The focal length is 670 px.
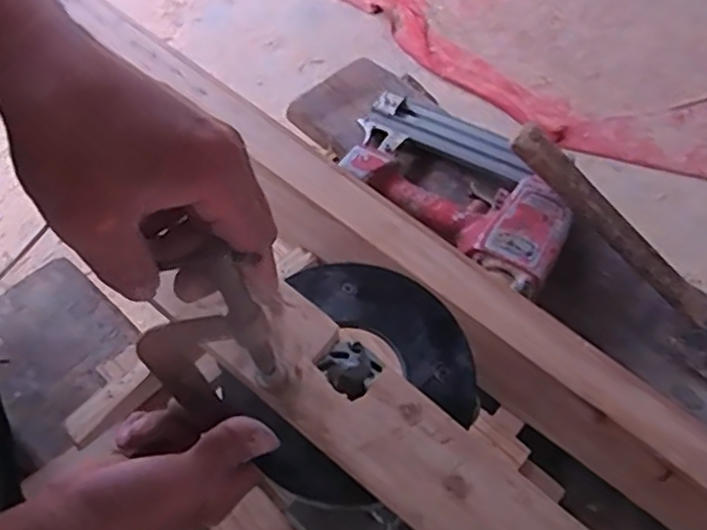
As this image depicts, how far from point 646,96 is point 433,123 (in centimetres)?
135.7

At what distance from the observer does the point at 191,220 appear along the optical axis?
329 millimetres

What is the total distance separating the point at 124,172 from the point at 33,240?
1.38 meters

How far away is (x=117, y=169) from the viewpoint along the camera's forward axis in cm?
24.7

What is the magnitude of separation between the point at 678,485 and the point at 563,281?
0.25 meters

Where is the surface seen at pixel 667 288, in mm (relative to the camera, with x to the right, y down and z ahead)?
(309, 23, 665)

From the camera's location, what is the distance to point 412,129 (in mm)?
770

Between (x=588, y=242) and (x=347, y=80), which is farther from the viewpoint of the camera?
(x=347, y=80)

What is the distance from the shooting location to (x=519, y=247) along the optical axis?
0.64m

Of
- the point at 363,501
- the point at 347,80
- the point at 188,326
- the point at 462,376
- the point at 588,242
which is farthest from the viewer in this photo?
the point at 347,80

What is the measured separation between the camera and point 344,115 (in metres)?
0.80

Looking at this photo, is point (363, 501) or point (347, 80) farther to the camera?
point (347, 80)

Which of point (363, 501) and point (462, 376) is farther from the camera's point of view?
point (462, 376)

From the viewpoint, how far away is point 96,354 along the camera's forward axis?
0.63 m

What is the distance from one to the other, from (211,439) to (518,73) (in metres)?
1.71

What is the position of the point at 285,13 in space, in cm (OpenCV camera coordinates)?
(-19.8, -72.6, 193.3)

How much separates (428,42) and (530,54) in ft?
0.96

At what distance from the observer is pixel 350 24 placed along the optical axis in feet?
6.26

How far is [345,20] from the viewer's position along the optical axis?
191.1cm

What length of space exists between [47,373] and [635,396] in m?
0.52

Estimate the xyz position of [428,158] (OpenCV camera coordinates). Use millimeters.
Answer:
(88, -125, 785)

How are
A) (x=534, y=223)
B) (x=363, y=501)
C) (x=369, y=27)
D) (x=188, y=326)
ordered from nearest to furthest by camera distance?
(x=188, y=326) < (x=363, y=501) < (x=534, y=223) < (x=369, y=27)

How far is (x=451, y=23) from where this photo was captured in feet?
6.59
